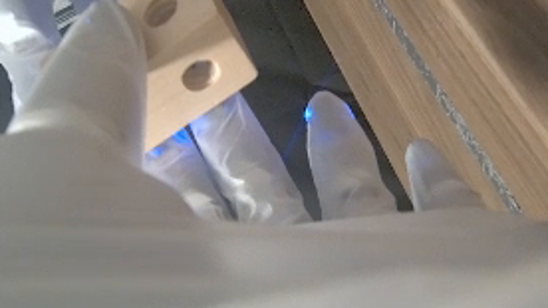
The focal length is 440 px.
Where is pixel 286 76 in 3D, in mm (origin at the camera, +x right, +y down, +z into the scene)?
(20, -106, 682)

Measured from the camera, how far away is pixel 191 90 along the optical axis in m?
0.130

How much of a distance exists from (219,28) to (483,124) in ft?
0.659

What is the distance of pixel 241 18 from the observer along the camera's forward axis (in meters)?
0.757

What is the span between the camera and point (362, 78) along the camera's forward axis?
533 millimetres

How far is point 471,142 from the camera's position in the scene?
294 mm

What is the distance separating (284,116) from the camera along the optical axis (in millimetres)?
656

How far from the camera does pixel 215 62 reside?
127mm

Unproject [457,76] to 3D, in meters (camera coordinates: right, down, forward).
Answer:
(0.113, -0.043, 0.275)

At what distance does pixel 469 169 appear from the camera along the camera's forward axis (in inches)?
12.43

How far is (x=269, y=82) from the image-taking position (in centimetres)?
68.7

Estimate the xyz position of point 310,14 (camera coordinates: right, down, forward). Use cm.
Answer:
(5.6, -19.0, 68.3)

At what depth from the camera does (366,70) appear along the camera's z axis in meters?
0.499
